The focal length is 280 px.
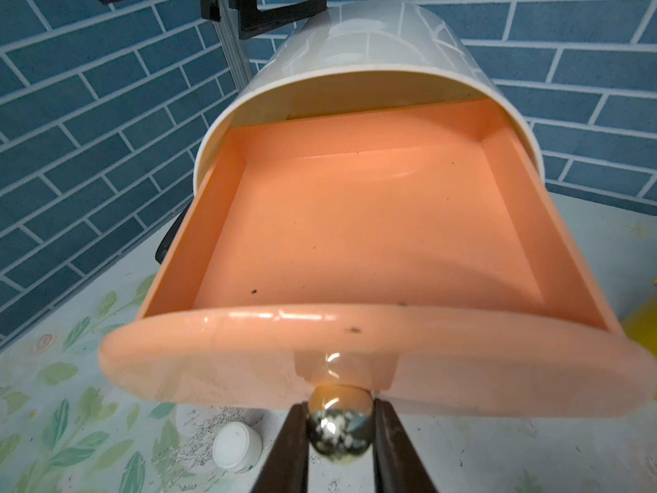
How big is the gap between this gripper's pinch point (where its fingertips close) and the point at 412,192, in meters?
0.11

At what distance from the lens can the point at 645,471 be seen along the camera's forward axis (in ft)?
0.69

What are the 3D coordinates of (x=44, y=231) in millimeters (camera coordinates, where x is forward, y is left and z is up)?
(439, 439, 21)

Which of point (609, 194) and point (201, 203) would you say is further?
point (609, 194)

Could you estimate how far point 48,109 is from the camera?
403 millimetres

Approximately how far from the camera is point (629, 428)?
9.02 inches

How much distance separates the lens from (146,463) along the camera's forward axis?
0.27 meters

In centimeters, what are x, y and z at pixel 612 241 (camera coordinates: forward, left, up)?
(35.2, -36.9, 0.6)

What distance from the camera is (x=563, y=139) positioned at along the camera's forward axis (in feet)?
1.30

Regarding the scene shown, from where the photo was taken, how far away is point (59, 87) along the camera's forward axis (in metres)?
0.41

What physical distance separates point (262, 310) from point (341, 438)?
0.04m

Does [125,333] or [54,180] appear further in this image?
[54,180]

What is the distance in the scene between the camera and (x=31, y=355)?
1.224 ft

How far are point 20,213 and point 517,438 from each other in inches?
26.32

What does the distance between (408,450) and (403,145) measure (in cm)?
14.9

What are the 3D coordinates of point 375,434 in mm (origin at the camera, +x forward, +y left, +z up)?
(73, -13, -47)

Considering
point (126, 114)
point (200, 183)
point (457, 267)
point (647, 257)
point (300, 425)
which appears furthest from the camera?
point (126, 114)

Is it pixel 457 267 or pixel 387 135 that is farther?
pixel 387 135

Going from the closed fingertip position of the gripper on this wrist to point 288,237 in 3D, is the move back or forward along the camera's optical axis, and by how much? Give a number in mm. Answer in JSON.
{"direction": "forward", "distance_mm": 51}

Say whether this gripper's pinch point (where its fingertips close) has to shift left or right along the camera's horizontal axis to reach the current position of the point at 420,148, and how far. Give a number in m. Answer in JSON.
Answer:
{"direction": "right", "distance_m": 0.053}

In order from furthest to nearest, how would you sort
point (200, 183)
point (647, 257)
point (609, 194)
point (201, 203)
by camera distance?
1. point (609, 194)
2. point (647, 257)
3. point (200, 183)
4. point (201, 203)

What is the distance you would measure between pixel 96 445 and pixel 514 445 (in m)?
0.41

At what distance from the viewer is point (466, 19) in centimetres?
38.7

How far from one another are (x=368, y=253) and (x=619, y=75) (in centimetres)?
42.6

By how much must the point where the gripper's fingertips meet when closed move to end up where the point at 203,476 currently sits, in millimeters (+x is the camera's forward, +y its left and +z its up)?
(162, 120, -148)

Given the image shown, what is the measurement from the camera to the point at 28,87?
1.252 feet

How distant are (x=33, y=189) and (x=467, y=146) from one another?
1.868 feet
